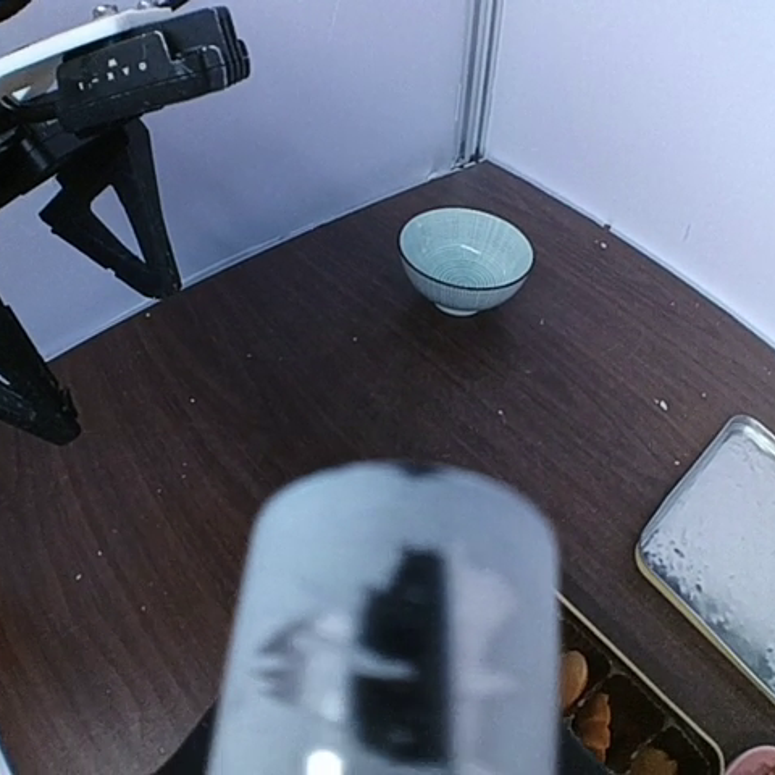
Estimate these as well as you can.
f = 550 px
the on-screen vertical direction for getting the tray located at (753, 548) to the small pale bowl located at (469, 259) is up
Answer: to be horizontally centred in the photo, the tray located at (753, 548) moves left.
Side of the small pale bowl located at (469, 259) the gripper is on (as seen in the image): left
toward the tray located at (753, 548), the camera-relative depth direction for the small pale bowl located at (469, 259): closer
